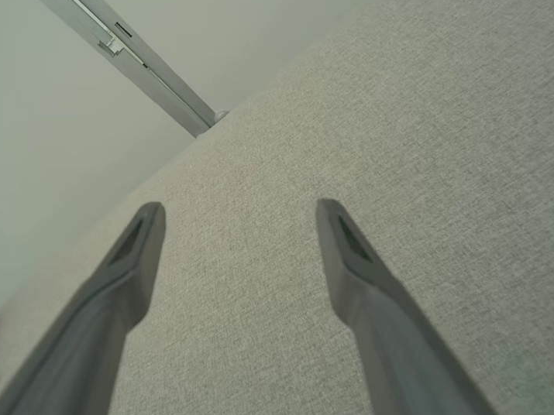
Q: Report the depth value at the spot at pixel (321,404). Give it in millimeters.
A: Approximately 187 millimeters.
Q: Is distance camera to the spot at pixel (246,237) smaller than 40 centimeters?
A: yes
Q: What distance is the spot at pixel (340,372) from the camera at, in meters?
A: I'd say 0.189 meters.
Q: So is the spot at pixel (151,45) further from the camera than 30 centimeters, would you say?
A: yes
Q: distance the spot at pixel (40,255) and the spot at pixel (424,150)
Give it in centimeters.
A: 92.6 centimeters
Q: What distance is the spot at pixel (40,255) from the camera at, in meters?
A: That's 0.867 meters.
